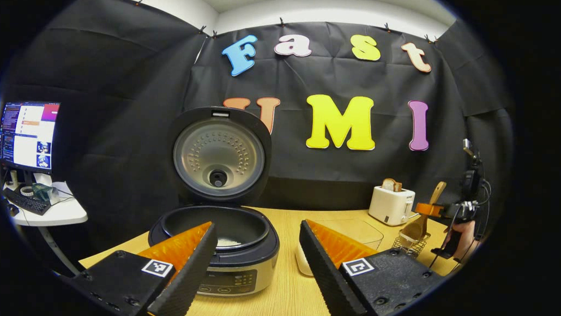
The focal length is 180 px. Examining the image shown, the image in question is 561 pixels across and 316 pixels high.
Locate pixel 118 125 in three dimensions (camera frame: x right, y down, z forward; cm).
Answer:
(-75.8, -16.6, 53.4)

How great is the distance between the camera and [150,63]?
0.602 meters

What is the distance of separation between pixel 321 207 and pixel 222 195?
1.866 feet

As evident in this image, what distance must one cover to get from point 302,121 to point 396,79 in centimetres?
58.3

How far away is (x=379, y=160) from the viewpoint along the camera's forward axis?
0.705 meters

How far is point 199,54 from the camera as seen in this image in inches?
35.10

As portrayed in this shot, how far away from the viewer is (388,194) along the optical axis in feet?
1.911

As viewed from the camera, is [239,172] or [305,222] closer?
[305,222]

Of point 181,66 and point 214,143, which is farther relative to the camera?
point 181,66

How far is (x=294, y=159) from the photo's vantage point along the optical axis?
786 mm

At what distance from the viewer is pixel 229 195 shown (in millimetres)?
363

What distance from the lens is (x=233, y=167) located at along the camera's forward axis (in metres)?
0.348

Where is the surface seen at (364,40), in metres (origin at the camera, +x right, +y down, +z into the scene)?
(0.514, -0.750, 0.686)

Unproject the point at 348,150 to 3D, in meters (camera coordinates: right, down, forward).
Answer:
(0.307, -0.036, 0.739)

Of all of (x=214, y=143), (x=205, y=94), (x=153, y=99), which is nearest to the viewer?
(x=214, y=143)

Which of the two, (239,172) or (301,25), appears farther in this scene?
(301,25)

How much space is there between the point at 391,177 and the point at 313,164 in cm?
39.7

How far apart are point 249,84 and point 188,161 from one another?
0.714 m

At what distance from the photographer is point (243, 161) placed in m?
0.346

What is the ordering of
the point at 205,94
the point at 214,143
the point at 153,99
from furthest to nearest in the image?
the point at 205,94 → the point at 153,99 → the point at 214,143

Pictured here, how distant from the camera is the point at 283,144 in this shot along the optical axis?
31.48 inches

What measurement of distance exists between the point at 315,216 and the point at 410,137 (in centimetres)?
61.4

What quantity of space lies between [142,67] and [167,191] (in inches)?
31.42
